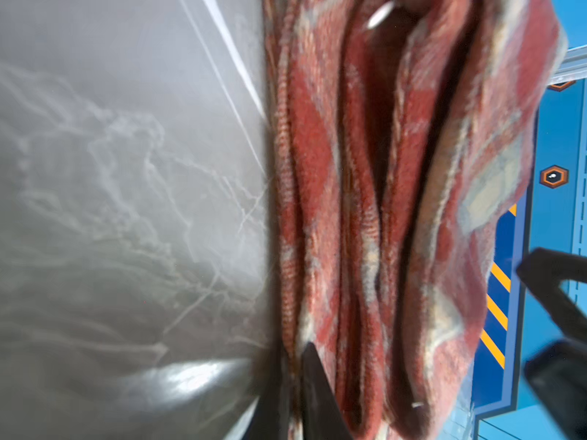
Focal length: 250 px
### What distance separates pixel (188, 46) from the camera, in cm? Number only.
6.5

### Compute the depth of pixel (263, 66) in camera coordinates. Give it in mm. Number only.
83

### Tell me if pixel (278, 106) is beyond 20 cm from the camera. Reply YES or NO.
NO

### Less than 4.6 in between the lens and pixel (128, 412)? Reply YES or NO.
YES

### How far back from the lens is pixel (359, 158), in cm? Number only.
9.2

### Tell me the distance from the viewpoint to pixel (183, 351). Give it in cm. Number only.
7.1

